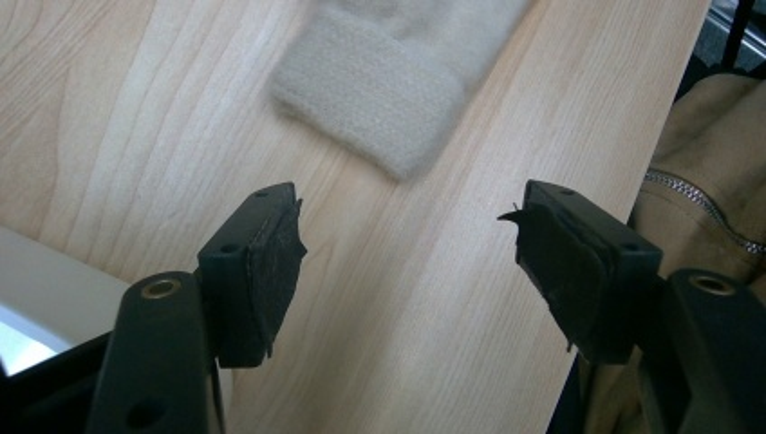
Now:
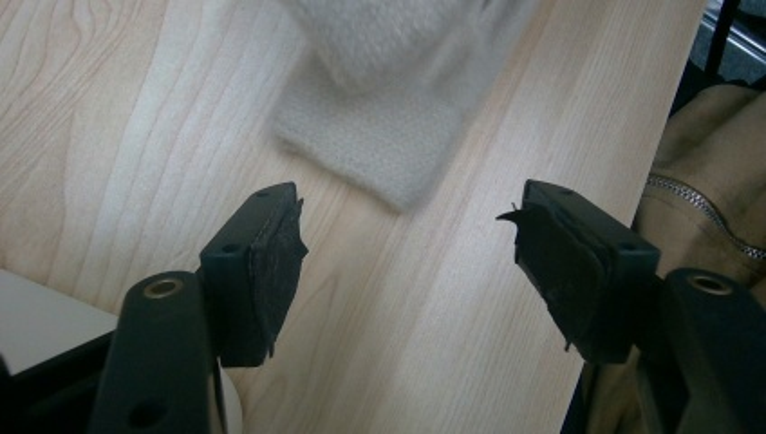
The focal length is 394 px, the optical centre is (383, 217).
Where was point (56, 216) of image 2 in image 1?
[49, 172]
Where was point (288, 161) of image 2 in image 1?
[286, 125]
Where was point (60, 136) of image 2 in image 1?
[55, 92]
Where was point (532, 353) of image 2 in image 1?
[529, 328]
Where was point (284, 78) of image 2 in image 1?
[285, 42]
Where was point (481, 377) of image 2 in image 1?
[477, 350]
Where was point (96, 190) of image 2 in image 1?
[90, 148]
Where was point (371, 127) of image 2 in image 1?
[371, 91]
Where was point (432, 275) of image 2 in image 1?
[430, 246]
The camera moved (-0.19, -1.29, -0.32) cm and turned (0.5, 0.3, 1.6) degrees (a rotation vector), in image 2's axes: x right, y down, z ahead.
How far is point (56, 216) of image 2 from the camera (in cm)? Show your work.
Same point in image 1: (49, 172)
Lens distortion: small
Without the rotation = (49, 172) rotated by (-0.5, -0.3, -1.6) degrees = (45, 185)
Shift in y = 185 - 216 = -31 px
Pixels from centre = 185 - 217 = -32 px
Depth = (focal length * move down - pixels from centre * move ahead) / shift = (394 * (-1.29) - (-32) * (-0.32)) / (-31) = (-508.26 - 10.24) / (-31) = -518.5 / (-31) = 16.7 cm
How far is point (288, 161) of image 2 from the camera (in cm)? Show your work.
Same point in image 1: (286, 125)
Lens distortion: small
Without the rotation = (286, 125) rotated by (-0.5, -0.3, -1.6) degrees = (282, 131)
Shift in y = 131 - 161 = -30 px
Pixels from centre = 131 - 217 = -86 px
Depth = (focal length * move down - pixels from centre * move ahead) / shift = (394 * (-1.29) - (-86) * (-0.32)) / (-30) = (-508.26 - 27.52) / (-30) = -535.78 / (-30) = 17.9 cm
